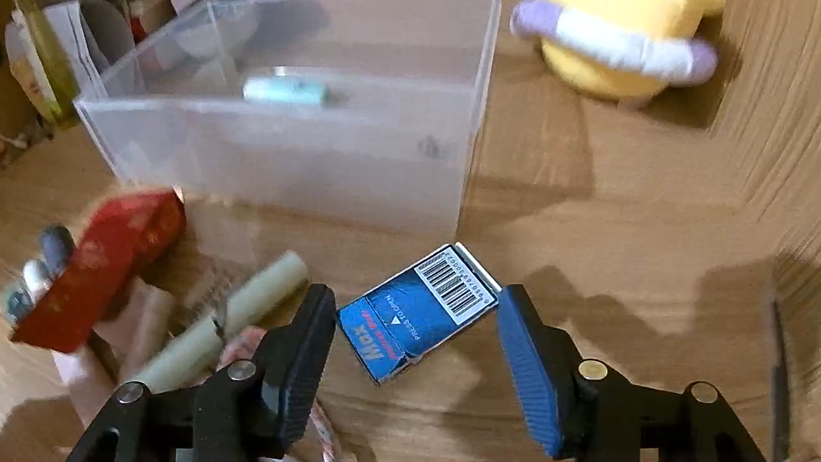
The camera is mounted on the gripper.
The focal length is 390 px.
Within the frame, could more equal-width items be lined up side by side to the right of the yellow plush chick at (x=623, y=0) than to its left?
no
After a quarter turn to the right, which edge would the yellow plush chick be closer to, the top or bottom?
bottom
